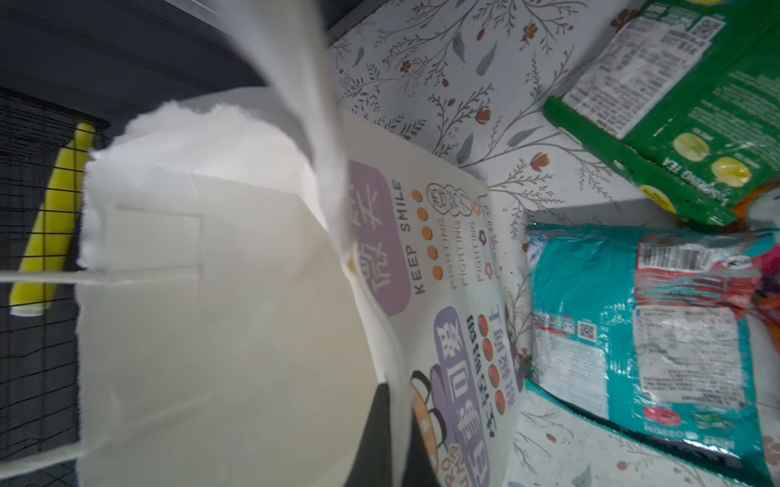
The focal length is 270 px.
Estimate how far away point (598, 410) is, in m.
0.20
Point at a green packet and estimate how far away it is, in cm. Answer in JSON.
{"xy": [670, 107], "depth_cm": 17.5}
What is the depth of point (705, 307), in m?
0.17
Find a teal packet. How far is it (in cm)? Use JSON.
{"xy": [643, 296], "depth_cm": 18.0}
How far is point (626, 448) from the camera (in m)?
0.22
